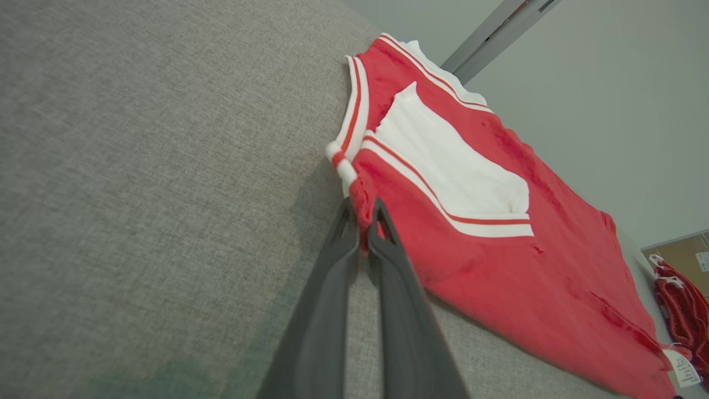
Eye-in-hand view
How much depth separates pixel (170, 190) from the red-and-white knit shirt at (498, 260)? A rough figure will do.
8 cm

How far off is pixel (357, 328) from whoever took this picture? A rough figure will do.
12 cm

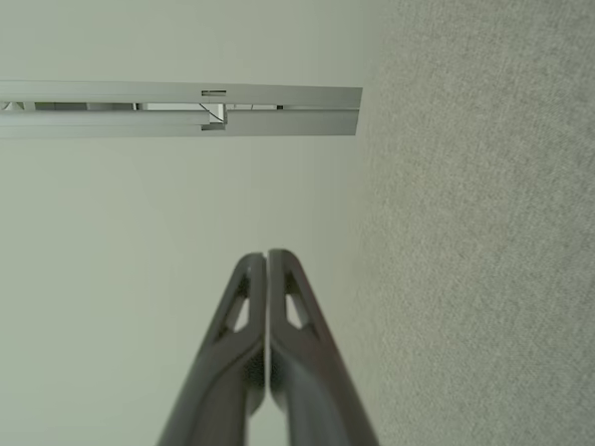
How much depth separates pixel (484, 42) from pixel (17, 371)? A rough figure will do.
68 cm

How far off is pixel (386, 86) from whoever took this picture? A rough figure will do.
35 cm

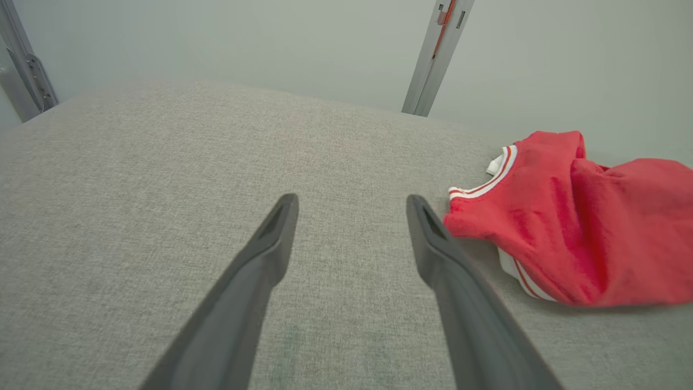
How much depth separates pixel (72, 15) from pixel (570, 122)? A rough figure will do.
15 cm

How far off is the garment at (578, 219) from whoever took this picture? A rough figure will do.
20 cm

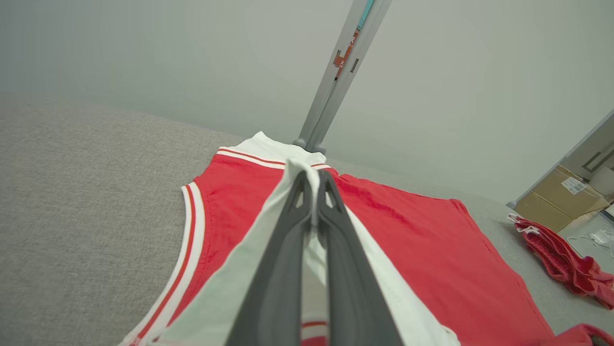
How much depth separates pixel (96, 139) from the metal post at (336, 81)? A rough figure will do.
37 cm

How far off is pixel (117, 73) from whoever took this picture? A rough figure will do.
53 cm

